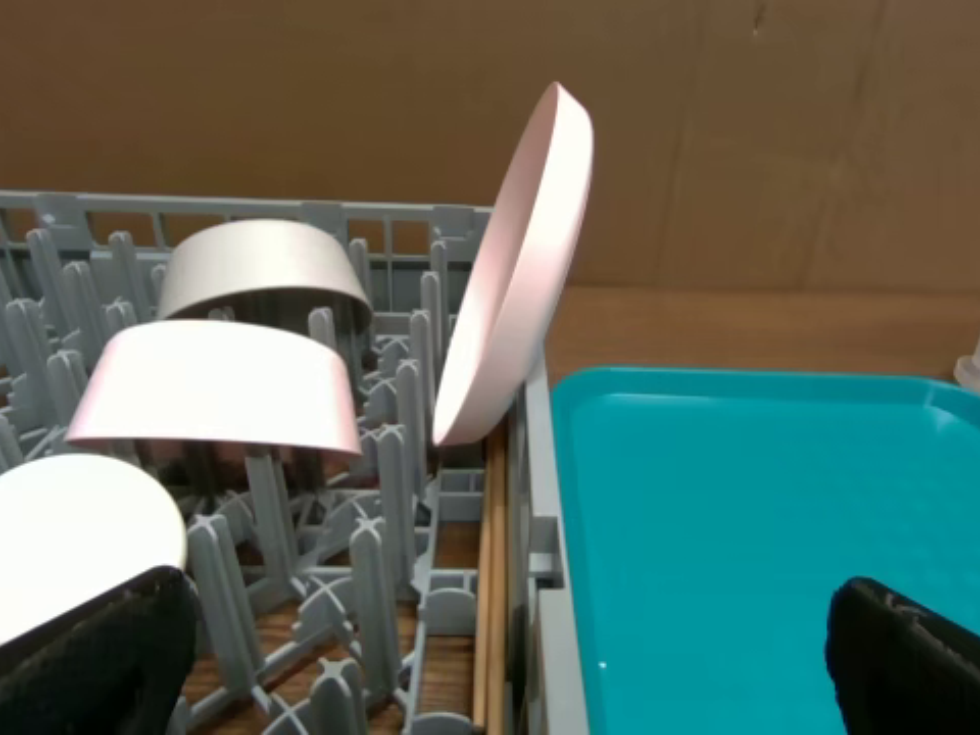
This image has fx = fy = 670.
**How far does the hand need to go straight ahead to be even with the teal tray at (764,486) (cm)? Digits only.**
23.7

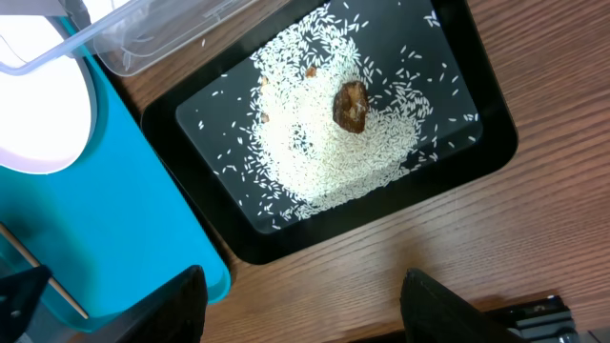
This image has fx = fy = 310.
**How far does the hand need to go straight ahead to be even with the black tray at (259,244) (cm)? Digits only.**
20.2

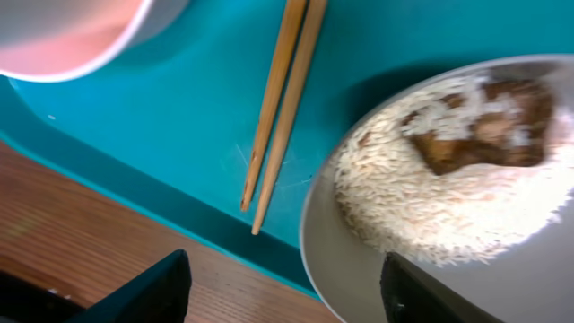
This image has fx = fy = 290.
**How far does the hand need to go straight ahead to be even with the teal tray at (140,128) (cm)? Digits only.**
7.2

